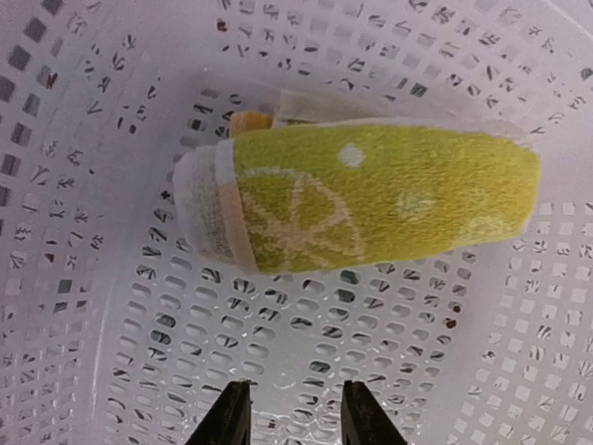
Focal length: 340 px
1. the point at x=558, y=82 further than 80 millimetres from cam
yes
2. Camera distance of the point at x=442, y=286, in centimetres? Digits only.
16.8
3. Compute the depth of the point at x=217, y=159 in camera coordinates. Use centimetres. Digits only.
10.6
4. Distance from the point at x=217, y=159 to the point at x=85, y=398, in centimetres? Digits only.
14.9
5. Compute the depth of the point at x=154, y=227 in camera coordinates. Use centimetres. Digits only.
15.3
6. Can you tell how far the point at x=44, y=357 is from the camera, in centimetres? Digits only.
11.5
